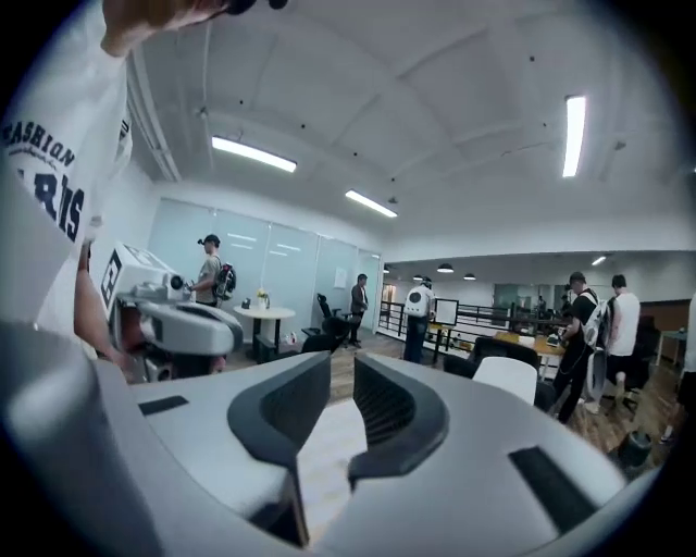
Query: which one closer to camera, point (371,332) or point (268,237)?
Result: point (268,237)
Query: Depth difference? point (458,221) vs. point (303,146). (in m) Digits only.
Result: 0.65
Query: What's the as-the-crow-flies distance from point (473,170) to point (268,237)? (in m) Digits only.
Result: 4.14
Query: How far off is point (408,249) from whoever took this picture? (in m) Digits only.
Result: 4.11
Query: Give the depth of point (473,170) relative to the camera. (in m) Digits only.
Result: 2.31
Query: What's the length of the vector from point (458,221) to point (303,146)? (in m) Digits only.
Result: 3.42
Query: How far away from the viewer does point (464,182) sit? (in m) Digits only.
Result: 2.68
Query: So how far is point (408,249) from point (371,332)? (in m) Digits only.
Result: 2.53
